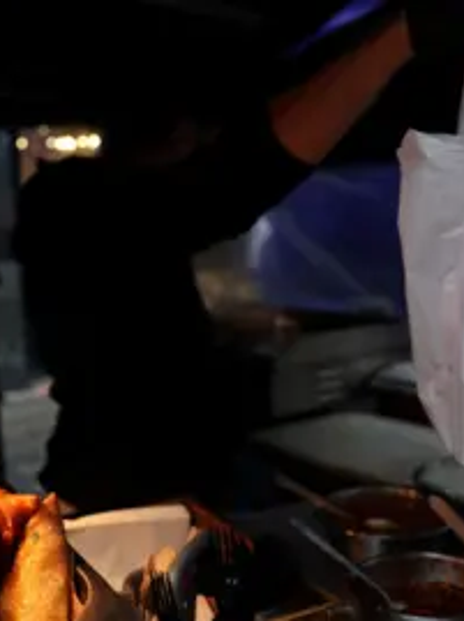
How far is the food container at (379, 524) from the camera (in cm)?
172.8
